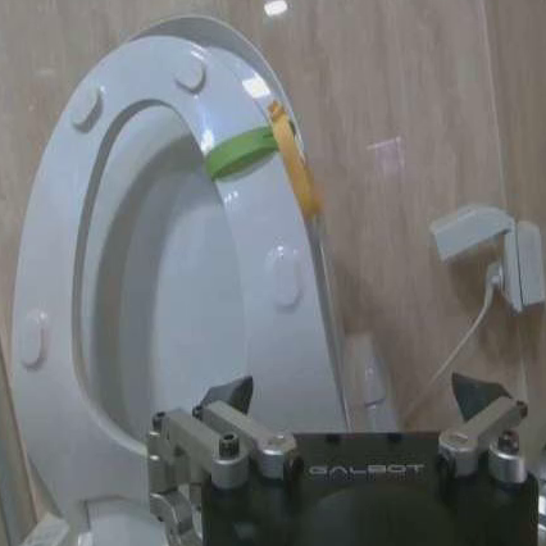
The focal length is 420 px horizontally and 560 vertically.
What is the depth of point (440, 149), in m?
0.801
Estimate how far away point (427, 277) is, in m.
0.813
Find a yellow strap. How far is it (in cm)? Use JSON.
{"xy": [301, 178], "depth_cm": 44.4}
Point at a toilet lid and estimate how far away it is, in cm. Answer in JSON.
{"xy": [168, 280], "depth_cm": 55.8}
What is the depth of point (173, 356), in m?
0.555
